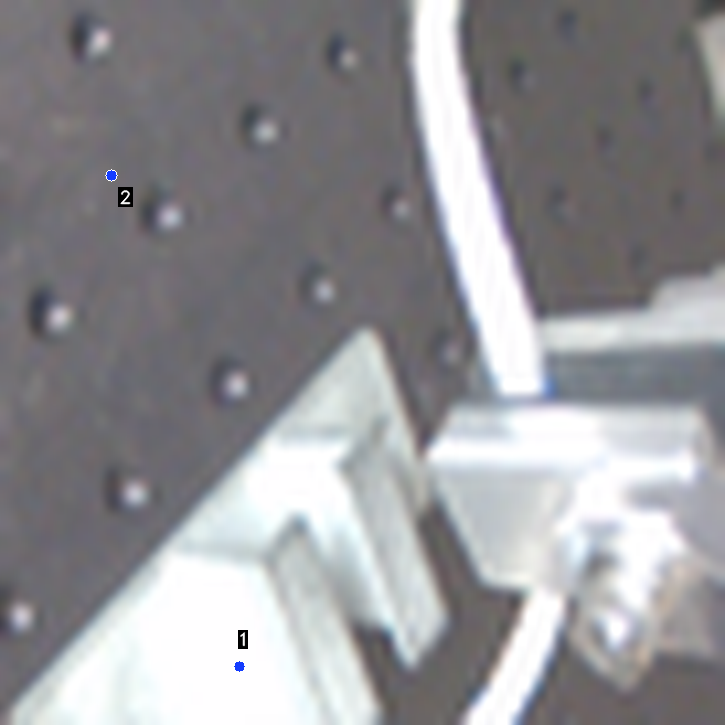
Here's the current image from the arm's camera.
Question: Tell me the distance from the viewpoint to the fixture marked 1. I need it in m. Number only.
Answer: 0.171

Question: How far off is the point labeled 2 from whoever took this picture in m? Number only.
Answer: 0.171

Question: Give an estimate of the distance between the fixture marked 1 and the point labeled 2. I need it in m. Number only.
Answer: 0.060

